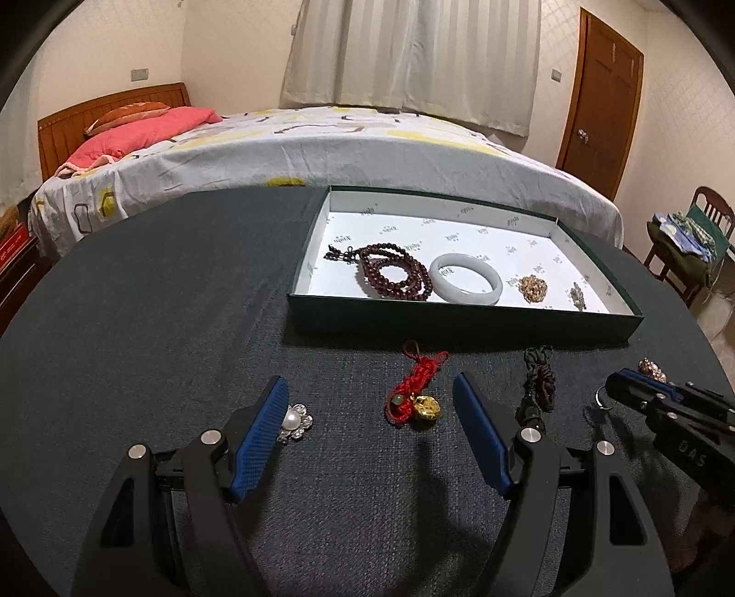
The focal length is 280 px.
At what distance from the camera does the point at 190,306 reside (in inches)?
7.86

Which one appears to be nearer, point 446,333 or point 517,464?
point 517,464

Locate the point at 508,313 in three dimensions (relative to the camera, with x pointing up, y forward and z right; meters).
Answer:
(-0.004, 0.173, 0.092)

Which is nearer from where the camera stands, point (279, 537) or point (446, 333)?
point (279, 537)

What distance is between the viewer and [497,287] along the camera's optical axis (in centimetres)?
23.2

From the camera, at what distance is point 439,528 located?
10.1 cm

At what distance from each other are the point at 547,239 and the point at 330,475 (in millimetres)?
406

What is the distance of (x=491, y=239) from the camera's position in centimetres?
32.0

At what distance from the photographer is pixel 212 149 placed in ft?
1.523

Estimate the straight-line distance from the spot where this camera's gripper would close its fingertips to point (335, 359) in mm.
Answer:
51

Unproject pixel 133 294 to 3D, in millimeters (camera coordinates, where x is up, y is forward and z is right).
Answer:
(13, 204, -234)

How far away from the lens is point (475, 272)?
260 millimetres

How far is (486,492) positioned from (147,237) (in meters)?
0.459

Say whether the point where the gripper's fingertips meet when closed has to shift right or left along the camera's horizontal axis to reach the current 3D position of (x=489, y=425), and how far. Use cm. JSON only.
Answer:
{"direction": "right", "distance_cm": 3.8}

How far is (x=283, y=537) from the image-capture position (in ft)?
0.305

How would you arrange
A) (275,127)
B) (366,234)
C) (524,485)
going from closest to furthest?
(524,485), (366,234), (275,127)

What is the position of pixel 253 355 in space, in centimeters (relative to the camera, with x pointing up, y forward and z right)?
(-3.1, 17.2, -7.7)

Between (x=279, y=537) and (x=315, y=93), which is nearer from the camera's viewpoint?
(x=279, y=537)

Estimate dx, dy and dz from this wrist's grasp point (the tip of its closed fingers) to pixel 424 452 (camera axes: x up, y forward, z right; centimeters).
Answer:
(-4.2, 0.3, 2.8)

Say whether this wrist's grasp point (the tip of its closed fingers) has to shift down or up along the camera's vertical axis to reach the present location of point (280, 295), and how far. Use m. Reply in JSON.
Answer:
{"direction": "up", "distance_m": 0.044}

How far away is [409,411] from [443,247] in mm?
197

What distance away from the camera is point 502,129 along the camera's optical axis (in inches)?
58.71

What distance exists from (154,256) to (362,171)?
0.388 m

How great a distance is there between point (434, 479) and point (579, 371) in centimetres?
15.1

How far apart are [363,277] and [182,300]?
0.163 metres

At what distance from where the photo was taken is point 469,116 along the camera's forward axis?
1.441 metres

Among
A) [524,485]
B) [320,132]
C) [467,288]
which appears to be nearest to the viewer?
[524,485]
